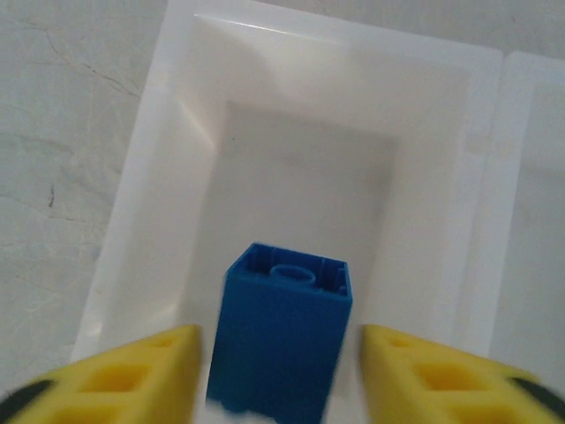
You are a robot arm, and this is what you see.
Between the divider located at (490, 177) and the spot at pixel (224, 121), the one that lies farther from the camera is the spot at pixel (224, 121).
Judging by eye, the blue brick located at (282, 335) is 0.09m from the camera.
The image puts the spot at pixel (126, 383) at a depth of 0.07m.
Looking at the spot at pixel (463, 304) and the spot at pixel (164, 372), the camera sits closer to the spot at pixel (164, 372).
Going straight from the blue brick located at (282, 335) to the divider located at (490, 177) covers 0.09m.
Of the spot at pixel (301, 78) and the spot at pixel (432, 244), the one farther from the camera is the spot at pixel (301, 78).
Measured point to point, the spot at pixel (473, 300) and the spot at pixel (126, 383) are 0.10m apart.
